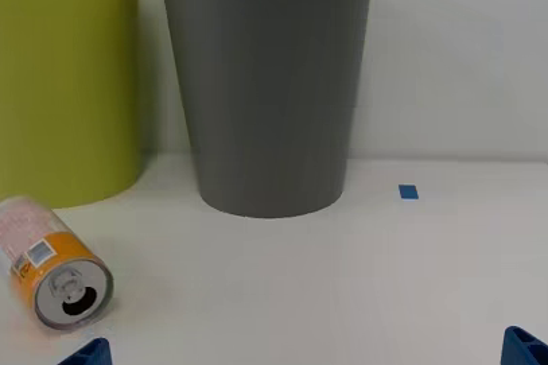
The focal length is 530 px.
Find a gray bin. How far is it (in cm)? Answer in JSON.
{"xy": [268, 81], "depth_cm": 44.7}
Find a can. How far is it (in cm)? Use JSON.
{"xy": [41, 261], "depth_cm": 33.5}
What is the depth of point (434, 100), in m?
0.641
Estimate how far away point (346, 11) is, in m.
0.444
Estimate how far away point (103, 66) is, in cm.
49.2
